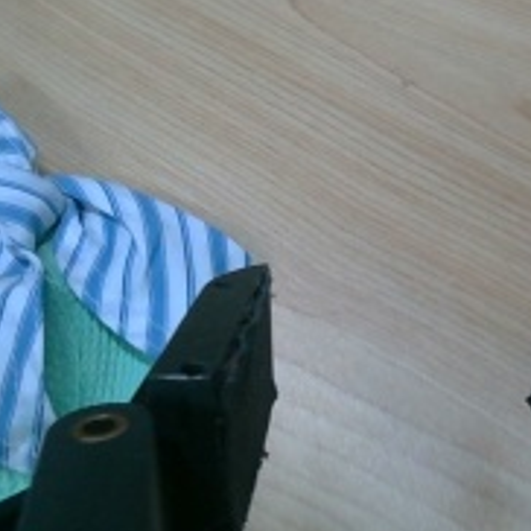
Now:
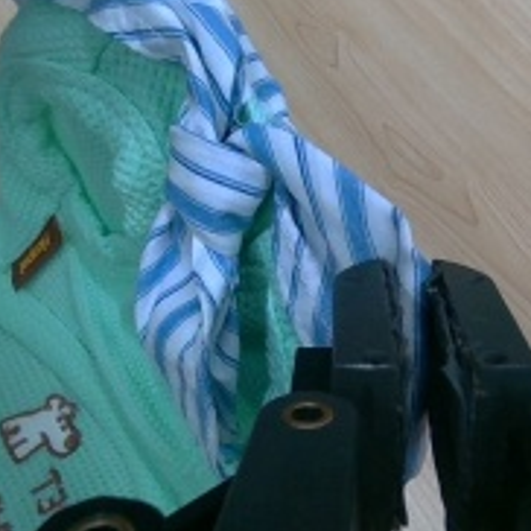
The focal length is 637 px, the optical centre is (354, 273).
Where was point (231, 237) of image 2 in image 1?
moved
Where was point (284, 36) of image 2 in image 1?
out of view
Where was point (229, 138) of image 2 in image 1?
moved
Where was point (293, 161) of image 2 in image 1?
moved
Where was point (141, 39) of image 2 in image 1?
moved
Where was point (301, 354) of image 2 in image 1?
on the gripper
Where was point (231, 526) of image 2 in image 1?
on the gripper
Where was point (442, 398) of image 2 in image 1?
on the gripper
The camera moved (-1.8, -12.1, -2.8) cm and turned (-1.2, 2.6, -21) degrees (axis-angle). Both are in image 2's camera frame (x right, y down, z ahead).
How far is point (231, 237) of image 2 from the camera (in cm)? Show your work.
Same point in image 1: it moved, so can't triangulate
Depth ≈ 10.0 cm
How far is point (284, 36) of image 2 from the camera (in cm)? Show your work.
Same point in image 1: out of view, so can't triangulate
Depth ≈ 29.7 cm
